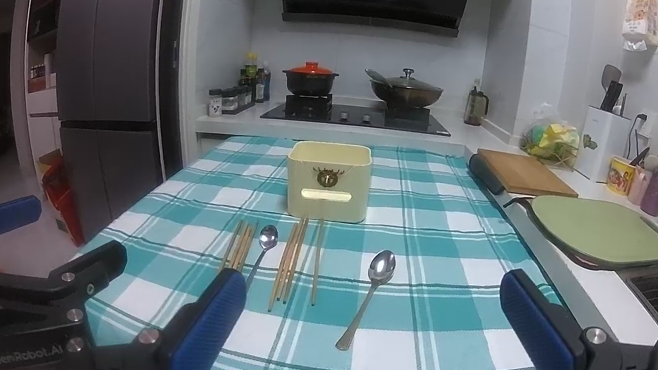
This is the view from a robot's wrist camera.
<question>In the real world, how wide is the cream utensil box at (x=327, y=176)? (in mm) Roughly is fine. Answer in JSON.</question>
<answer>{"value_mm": 156}</answer>
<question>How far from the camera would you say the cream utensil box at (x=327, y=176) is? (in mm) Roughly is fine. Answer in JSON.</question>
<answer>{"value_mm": 567}</answer>
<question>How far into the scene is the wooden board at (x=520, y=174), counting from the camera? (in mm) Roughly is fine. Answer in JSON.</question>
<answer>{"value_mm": 758}</answer>
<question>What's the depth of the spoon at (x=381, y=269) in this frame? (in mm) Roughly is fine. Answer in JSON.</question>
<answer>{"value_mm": 459}</answer>
